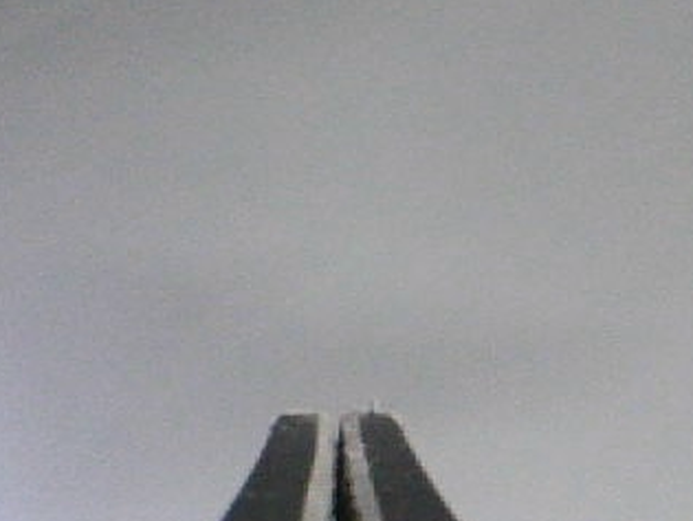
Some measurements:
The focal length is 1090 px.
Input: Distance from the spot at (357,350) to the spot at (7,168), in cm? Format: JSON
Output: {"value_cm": 6.7}
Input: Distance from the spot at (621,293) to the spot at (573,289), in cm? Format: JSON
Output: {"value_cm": 0.8}
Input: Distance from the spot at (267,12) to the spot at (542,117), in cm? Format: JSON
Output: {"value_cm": 4.1}
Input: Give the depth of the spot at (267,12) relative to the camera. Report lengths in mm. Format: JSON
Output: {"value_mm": 142}
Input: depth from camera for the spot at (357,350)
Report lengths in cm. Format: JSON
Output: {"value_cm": 18.7}
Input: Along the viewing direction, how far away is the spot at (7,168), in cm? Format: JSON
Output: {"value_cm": 15.3}
